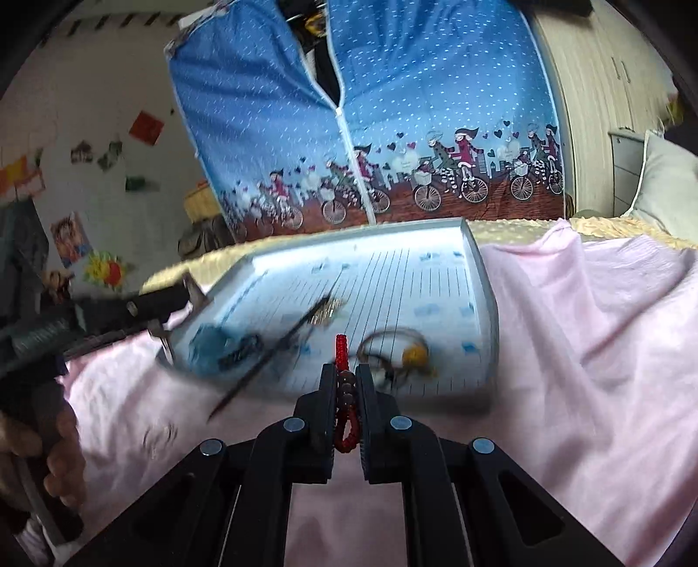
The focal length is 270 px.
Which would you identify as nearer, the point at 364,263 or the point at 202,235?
the point at 364,263

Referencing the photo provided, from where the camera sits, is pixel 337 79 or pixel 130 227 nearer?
pixel 337 79

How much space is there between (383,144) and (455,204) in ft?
1.06

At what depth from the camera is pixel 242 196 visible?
1103mm

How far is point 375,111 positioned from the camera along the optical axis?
2.367 feet

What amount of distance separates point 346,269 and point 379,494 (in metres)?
0.27

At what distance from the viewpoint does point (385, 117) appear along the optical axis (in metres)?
0.72

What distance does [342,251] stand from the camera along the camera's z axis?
38.0 centimetres

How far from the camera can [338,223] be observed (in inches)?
41.21

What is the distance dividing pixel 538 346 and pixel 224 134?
1299 millimetres

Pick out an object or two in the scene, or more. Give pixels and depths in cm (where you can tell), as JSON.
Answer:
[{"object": "red beaded bracelet", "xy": [346, 410]}, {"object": "pink blanket", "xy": [589, 349]}, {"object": "cord bracelet", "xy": [393, 345]}, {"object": "grey tray", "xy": [476, 262], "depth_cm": 23.7}, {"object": "yellow bead", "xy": [415, 351], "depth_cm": 18.3}]

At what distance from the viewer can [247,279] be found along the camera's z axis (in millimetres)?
419

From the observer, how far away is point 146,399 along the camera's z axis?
9.52 inches

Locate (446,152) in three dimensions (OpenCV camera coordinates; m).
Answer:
(0.332, -0.492, 0.730)

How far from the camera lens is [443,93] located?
0.61 meters

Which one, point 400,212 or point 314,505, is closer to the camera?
point 314,505

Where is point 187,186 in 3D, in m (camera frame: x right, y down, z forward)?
(-1.514, -1.124, 2.082)

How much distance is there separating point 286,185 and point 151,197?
1702 millimetres
